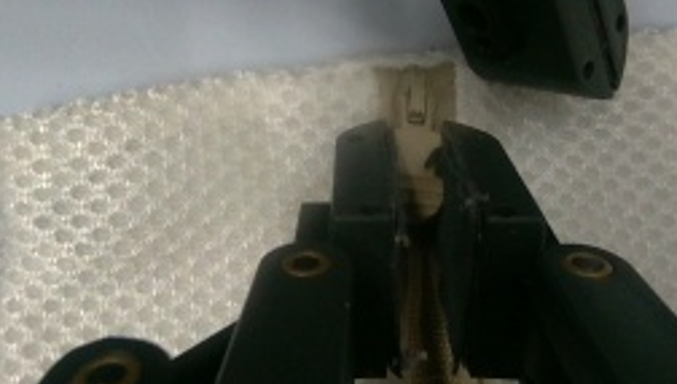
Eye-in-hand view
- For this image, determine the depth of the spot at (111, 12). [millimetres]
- Around 122 mm.
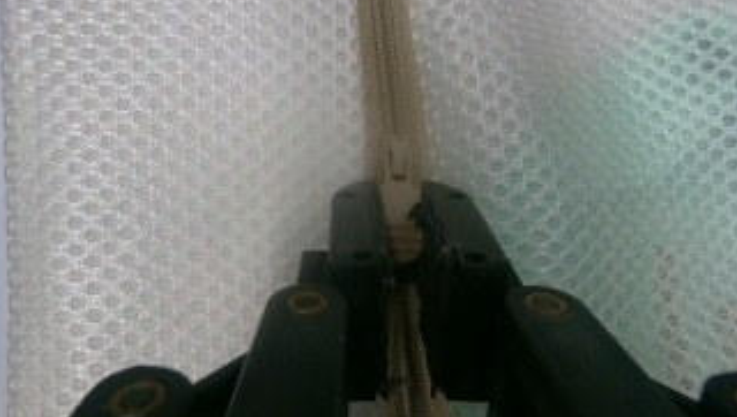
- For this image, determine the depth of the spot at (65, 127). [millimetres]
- Around 107 mm.
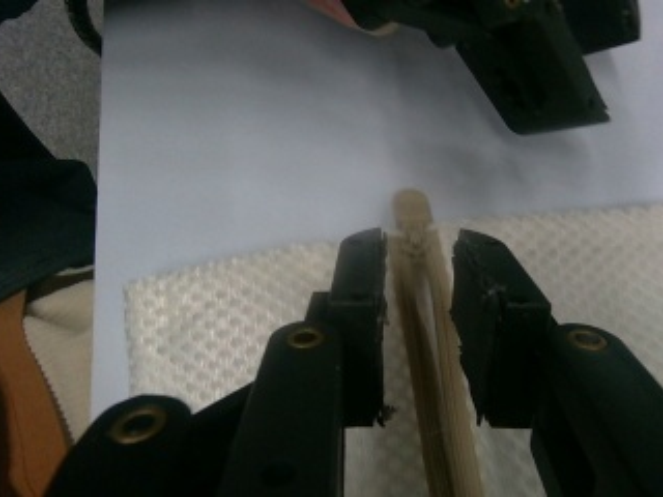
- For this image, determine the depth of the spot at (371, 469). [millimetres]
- Around 116 mm.
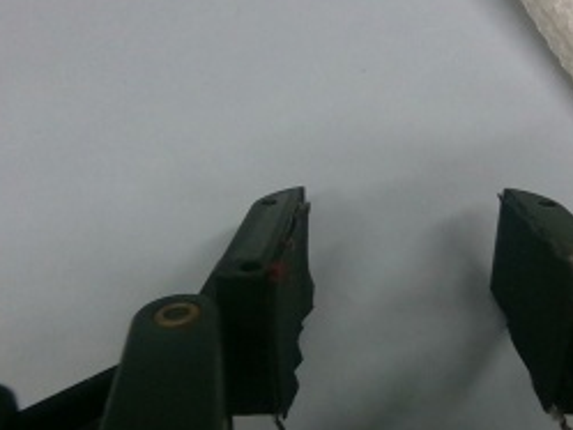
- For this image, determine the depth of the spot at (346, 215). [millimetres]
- Around 117 mm.
